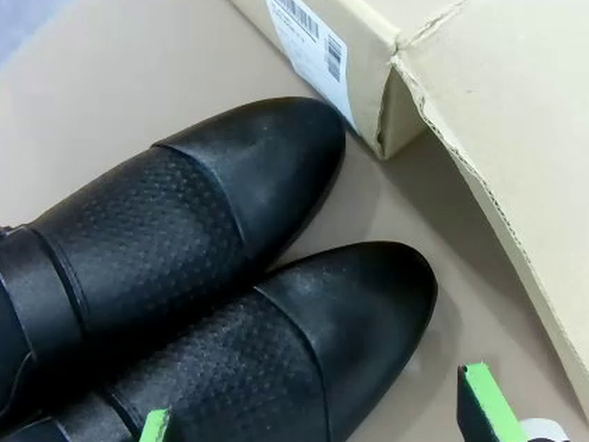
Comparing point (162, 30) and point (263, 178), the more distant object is point (162, 30).
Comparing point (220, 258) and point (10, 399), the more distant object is point (220, 258).
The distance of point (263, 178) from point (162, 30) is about 5 inches.
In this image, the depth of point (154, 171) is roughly 9 inches.
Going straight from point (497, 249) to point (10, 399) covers 9 inches.
